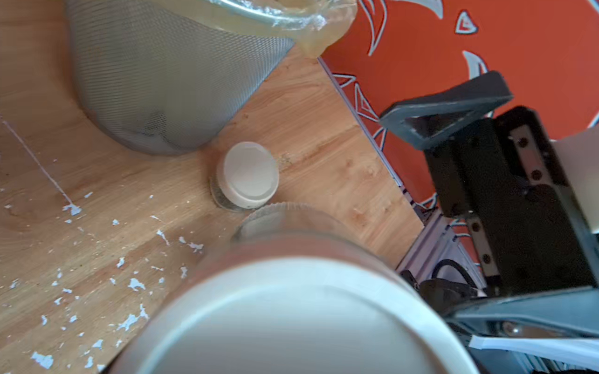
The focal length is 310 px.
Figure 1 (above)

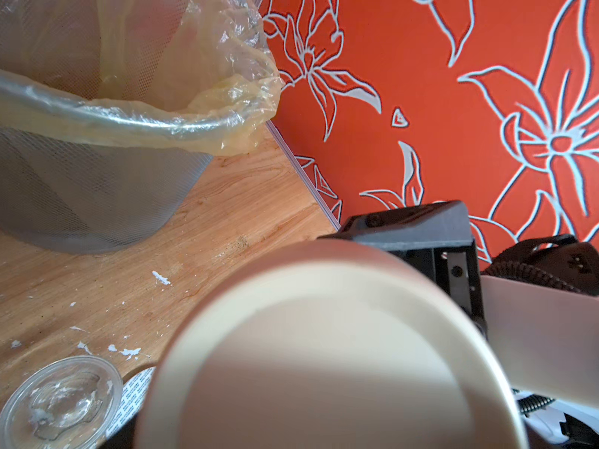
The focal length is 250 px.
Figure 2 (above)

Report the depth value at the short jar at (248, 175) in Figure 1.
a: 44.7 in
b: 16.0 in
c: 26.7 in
b

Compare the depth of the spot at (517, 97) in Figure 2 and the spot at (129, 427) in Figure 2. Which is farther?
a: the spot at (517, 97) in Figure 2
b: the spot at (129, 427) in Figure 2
a

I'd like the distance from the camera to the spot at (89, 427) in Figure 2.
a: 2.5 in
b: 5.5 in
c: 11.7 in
c

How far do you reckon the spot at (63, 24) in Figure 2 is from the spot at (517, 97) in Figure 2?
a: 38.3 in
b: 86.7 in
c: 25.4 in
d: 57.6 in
c

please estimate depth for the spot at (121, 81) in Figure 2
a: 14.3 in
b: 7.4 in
a

